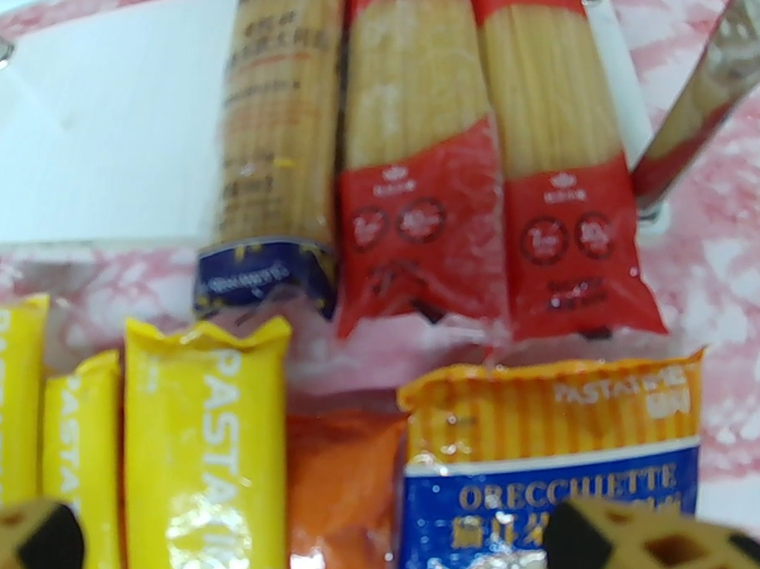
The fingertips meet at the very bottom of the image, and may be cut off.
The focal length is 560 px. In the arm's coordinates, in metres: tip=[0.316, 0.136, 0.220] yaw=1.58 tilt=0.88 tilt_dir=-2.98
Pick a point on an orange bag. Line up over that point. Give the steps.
Orange bag: pixel (339, 529)
Spot straight below the gripper: (388, 511)
Offset right in the picture ≈ -0.024 m
Offset up in the picture ≈ -0.008 m
Picture right, in the arm's axes = (cos(yaw), sin(yaw)) = (cos(1.58), sin(1.58)) = (-0.009, 1.000)
Picture up, in the arm's axes = (-sin(yaw), cos(yaw)) = (-1.000, -0.009)
Move = offset right × picture right + offset up × picture up = -0.024 × (-0.009, 1.000) + (-0.008) × (-1.000, -0.009) = (0.008, -0.024) m
Target = tip + move = (0.316, 0.136) + (0.008, -0.024) = (0.324, 0.112) m
Distance to move = √(0.008² + (-0.024)²) = 0.025 m
Already lined up (within 0.02 m)? 0.025 ≥ 0.02, so no
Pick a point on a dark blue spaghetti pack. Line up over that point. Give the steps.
Dark blue spaghetti pack: pixel (281, 124)
Spot straight below the gripper: (388, 511)
Offset right in the picture ≈ -0.037 m
Offset up in the picture ≈ 0.177 m
Picture right, in the arm's axes = (cos(yaw), sin(yaw)) = (cos(1.58), sin(1.58)) = (-0.009, 1.000)
Picture up, in the arm's axes = (-sin(yaw), cos(yaw)) = (-1.000, -0.009)
Move = offset right × picture right + offset up × picture up = -0.037 × (-0.009, 1.000) + 0.177 × (-1.000, -0.009) = (-0.177, -0.039) m
Target = tip + move = (0.316, 0.136) + (-0.177, -0.039) = (0.139, 0.097) m
Distance to move = √((-0.177)² + (-0.039)²) = 0.181 m
Already lined up (within 0.02 m)? 0.181 ≥ 0.02, so no
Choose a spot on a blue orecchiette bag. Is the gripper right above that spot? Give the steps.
Blue orecchiette bag: pixel (545, 471)
Spot straight below the gripper: (388, 511)
Offset right in the picture ≈ 0.079 m
Offset up in the picture ≈ 0.013 m
Picture right, in the arm's axes = (cos(yaw), sin(yaw)) = (cos(1.58), sin(1.58)) = (-0.009, 1.000)
Picture up, in the arm's axes = (-sin(yaw), cos(yaw)) = (-1.000, -0.009)
Move = offset right × picture right + offset up × picture up = 0.079 × (-0.009, 1.000) + 0.013 × (-1.000, -0.009) = (-0.014, 0.079) m
Target = tip + move = (0.316, 0.136) + (-0.014, 0.079) = (0.302, 0.215) m
Distance to move = √((-0.014)² + 0.079²) = 0.080 m
Lined up (within 0.02 m)? 0.080 ≥ 0.02, so no
